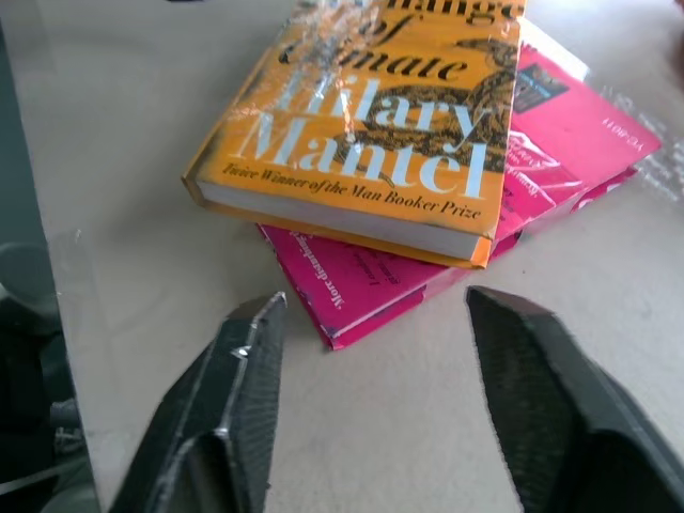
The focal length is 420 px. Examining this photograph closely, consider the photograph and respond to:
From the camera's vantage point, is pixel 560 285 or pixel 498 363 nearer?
pixel 498 363

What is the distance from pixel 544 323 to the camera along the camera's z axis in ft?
0.246

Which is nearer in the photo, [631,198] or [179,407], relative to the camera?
[179,407]

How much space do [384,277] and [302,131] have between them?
0.083 metres

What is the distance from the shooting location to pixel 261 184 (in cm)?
19.6

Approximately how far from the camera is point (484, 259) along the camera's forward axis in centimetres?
18.0

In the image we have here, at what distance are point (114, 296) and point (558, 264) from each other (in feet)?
0.809

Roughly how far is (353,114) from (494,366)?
0.158 metres

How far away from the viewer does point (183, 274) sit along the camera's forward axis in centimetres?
24.3

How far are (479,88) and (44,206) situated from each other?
27.7 cm

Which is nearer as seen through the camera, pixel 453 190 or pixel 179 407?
pixel 179 407

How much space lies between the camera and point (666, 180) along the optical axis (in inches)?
9.60

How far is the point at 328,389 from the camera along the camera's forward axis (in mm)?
207

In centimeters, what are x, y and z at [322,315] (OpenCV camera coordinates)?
(-0.6, 2.7, 19.1)

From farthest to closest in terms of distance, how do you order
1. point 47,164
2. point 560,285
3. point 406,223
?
point 47,164 → point 560,285 → point 406,223

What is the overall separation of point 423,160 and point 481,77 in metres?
0.066

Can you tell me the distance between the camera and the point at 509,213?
203 mm

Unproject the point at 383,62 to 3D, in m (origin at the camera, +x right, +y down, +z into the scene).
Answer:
(0.026, -0.107, 0.232)

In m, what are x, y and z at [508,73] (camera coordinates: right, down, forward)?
(0.089, -0.095, 0.217)

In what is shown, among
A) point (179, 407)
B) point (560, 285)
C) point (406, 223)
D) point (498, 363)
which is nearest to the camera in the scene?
point (179, 407)

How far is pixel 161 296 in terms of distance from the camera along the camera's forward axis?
0.778 ft

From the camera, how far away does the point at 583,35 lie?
310 mm

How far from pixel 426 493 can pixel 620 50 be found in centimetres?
32.3
